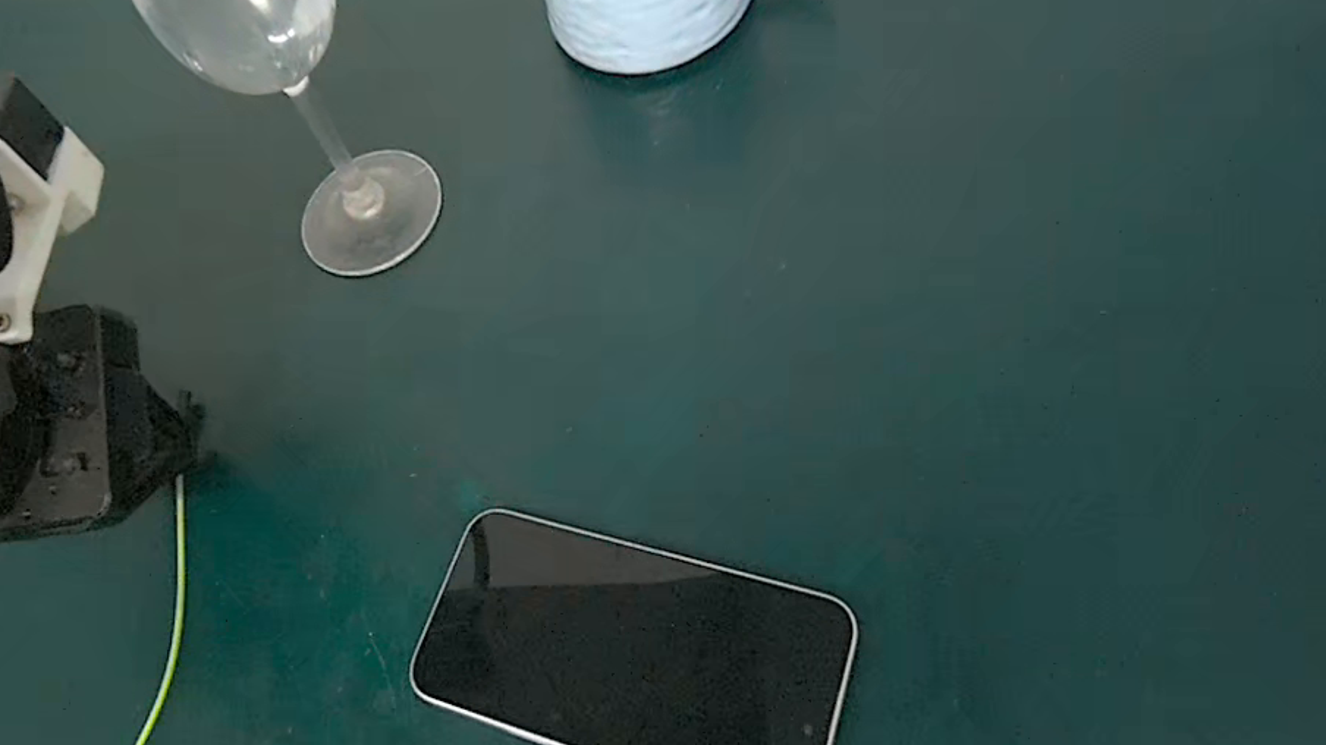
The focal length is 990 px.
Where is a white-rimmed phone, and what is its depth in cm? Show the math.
Position in the image: (666, 666)
Edge pixels: (440, 591), (836, 720)
Span in pixels = √((836 - 440)² + (720 - 591)²) = 416 px
Real span ≈ 14.6 cm
Depth = focal length · real span / span in pixels = 990 · 14.6 / 416 = 34.7 cm
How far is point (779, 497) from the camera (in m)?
0.36
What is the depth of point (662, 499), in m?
0.37
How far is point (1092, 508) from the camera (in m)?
0.34
